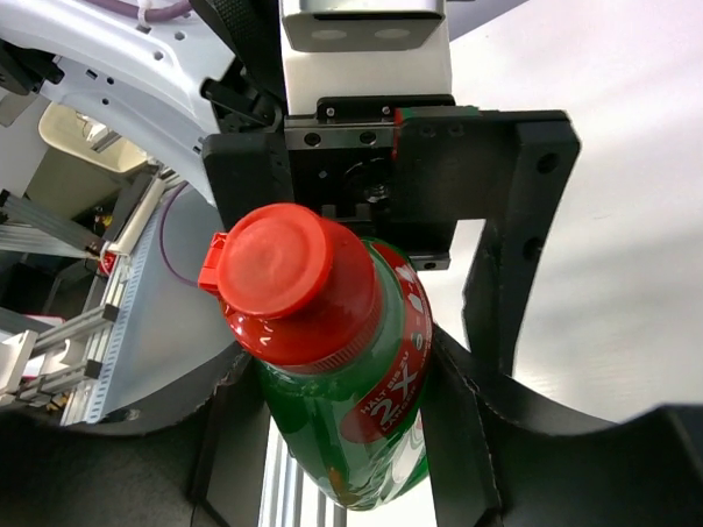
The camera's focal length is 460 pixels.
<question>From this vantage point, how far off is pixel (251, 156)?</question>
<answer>Depth: 14.6 centimetres.</answer>
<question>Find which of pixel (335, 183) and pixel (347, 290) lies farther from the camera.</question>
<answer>Pixel (335, 183) sits farther back.</answer>
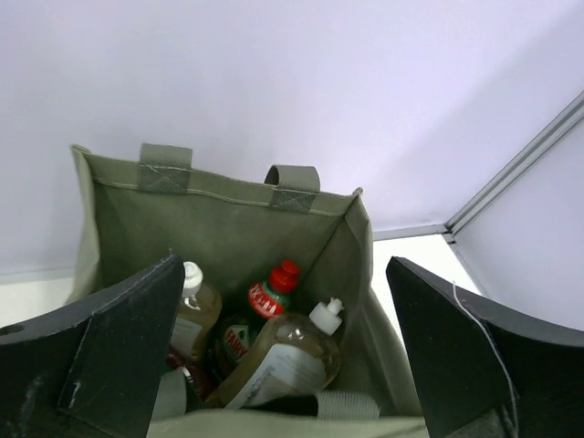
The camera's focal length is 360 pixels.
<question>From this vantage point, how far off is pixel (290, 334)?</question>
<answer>Depth: 33.5 centimetres.</answer>
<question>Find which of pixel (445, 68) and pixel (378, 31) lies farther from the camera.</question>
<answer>Pixel (445, 68) sits farther back.</answer>
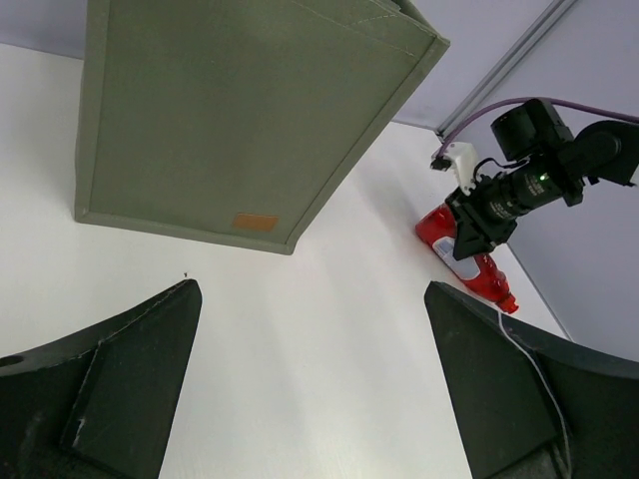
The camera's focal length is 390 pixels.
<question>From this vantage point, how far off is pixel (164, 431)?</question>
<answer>Depth: 11.5 centimetres.</answer>
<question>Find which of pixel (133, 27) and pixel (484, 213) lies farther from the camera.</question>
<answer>Pixel (484, 213) sits farther back.</answer>
